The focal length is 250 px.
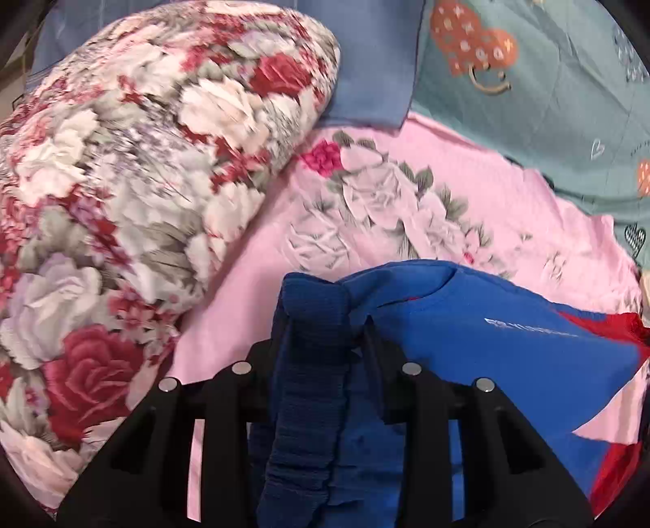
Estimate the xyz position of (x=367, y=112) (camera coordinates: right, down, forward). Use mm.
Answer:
(60, -203, 301)

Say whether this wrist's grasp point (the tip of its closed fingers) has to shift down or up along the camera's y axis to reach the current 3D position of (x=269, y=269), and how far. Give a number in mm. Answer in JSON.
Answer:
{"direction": "up", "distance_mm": 27}

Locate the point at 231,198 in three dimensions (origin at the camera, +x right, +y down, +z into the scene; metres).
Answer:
(-0.064, -0.042, 0.162)

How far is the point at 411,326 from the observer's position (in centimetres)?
13.9

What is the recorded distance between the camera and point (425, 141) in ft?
1.028

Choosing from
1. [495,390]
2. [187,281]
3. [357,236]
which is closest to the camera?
[495,390]

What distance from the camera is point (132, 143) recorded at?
107 millimetres

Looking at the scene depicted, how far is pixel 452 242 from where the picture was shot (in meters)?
0.232

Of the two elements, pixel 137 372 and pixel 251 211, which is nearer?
pixel 137 372

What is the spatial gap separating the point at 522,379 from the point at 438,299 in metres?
0.107

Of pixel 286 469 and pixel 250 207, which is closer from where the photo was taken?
pixel 286 469

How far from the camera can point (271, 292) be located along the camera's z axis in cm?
18.6

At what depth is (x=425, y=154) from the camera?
301 mm

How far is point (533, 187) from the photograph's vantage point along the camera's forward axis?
31.6 centimetres

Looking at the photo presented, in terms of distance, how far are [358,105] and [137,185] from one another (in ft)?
0.998

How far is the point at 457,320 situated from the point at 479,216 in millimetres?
173

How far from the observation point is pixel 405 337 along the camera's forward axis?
137 mm

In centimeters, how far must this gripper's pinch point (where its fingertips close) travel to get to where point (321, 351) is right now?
1.5

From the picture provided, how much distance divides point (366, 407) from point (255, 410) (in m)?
0.082

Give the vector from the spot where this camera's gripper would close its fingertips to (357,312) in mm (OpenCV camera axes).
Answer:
(19, -5, 7)

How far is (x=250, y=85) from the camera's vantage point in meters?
0.167

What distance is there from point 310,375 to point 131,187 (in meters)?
0.143

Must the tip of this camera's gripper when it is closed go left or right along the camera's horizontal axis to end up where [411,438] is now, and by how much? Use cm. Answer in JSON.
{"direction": "right", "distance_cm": 2.3}

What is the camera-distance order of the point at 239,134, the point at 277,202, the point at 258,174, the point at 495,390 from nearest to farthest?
the point at 495,390 → the point at 239,134 → the point at 258,174 → the point at 277,202

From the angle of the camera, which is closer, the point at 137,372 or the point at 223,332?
the point at 137,372

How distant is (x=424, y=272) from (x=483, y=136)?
0.397m

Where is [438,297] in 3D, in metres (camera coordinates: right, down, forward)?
(0.071, 0.024, 0.144)
